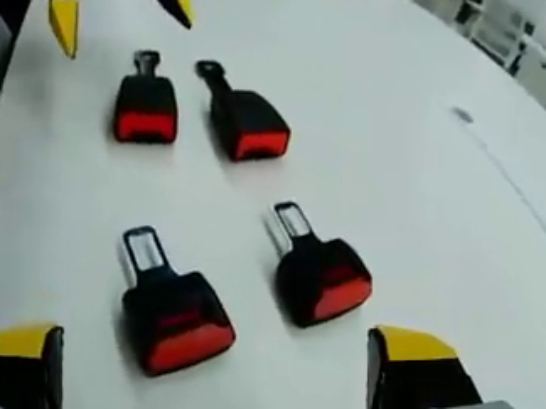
Find which of the spot at [390, 108] and the spot at [137, 98] lies farther from the camera.
Answer: the spot at [390, 108]
Check if the spot at [484, 116] is closer to camera than the spot at [186, 9]. (yes/no)
Answer: no
Kindly provide the distance between the spot at [54, 271] and the spot at [390, 108].
Answer: 41.4 cm
how much behind the spot at [54, 271] is the spot at [417, 98]
Answer: 30.5 cm
How much distance separates the camera from the spot at [390, 61]?
Answer: 55.6 cm
Kindly provide the distance between the spot at [137, 98] and the spot at [390, 61].
Answer: 45.9 cm
